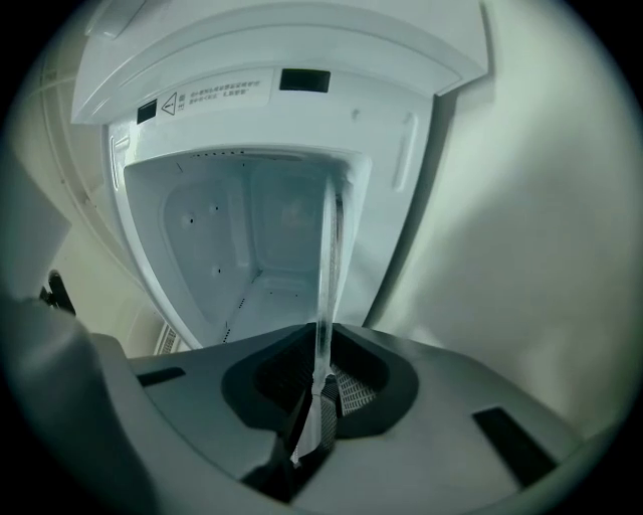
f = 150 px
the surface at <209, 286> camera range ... 0.212m
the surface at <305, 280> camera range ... 0.411m
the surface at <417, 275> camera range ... 0.102m
